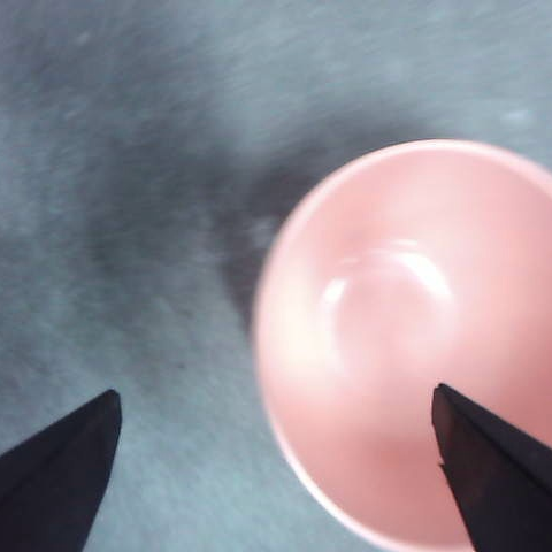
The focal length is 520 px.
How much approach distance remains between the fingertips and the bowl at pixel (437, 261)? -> ~89 millimeters
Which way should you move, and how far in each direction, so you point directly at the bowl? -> right: 61 millimeters, up: 5 millimeters
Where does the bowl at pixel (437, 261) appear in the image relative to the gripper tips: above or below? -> above
